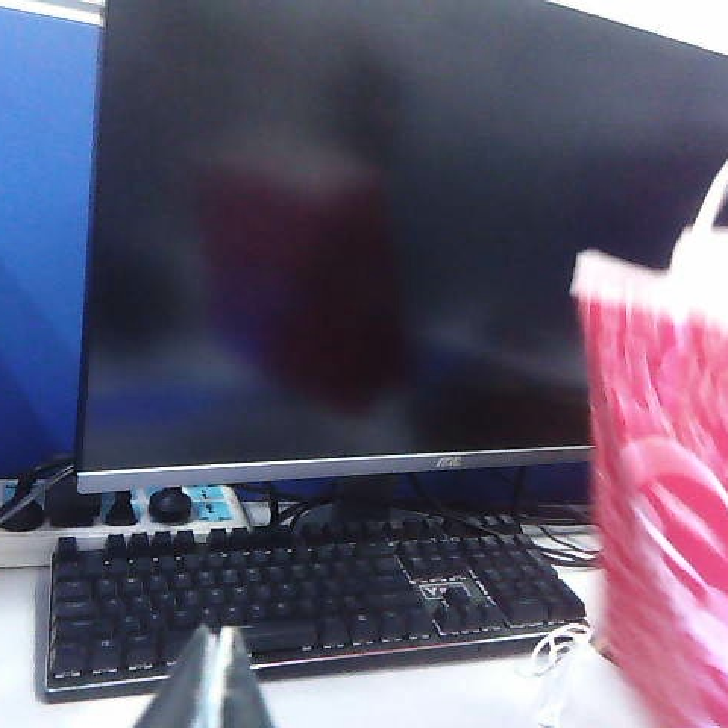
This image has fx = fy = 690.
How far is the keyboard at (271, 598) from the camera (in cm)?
58.1
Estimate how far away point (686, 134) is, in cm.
56.5
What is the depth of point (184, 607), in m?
0.518
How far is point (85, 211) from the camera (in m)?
0.608
